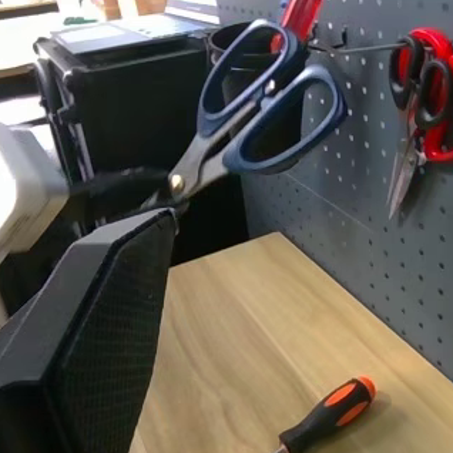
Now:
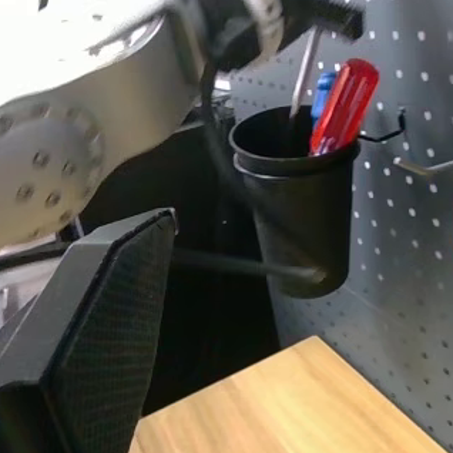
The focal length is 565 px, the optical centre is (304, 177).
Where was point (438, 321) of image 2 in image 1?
[365, 200]
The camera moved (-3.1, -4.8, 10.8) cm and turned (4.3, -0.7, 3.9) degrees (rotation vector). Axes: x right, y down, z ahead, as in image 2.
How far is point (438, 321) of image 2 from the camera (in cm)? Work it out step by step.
In image 1: (365, 200)
Lens distortion: small
With the camera's turn undone = (365, 200) rotated by (-4.3, 0.7, -3.9) degrees = (375, 238)
Disparity in y = 238 - 321 = -83 px
Pixels from centre = 238 - 177 = 61 px
Depth = (focal length * move down - pixels from centre * move ahead) / disparity = (565 * (-4.8) - 61 * 10.8) / (-83) = (-2712 - 658.8) / (-83) = -3370.8 / (-83) = 40.6 cm
